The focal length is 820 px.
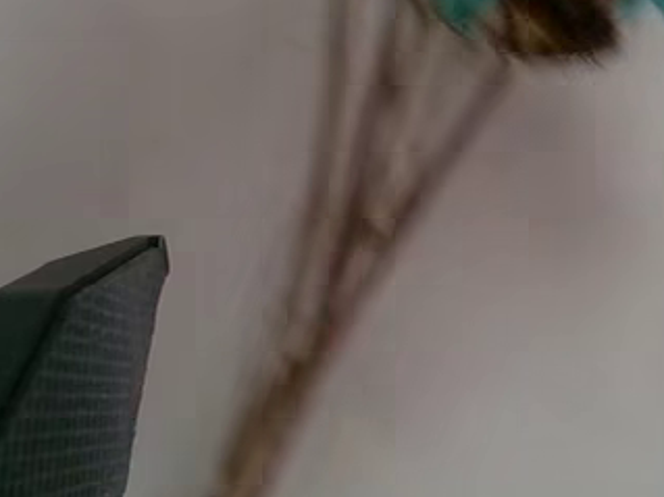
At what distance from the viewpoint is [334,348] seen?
13.1 centimetres

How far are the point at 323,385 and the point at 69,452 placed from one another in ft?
0.19

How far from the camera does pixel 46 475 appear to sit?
0.07 m

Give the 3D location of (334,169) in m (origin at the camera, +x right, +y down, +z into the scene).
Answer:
(0.000, -0.013, 0.136)

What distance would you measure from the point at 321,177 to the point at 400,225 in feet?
0.05

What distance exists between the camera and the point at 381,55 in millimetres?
139

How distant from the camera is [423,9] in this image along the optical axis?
14.0cm

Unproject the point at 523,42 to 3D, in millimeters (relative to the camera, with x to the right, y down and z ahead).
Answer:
(29, -32, 123)

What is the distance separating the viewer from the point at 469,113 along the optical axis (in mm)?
135

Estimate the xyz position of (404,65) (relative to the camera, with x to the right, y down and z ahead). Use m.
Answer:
(0.012, -0.031, 0.138)

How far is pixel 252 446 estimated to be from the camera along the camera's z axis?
131 mm

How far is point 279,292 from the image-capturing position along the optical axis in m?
0.13

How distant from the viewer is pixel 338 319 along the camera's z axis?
5.18 inches

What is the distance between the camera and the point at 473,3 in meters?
0.12
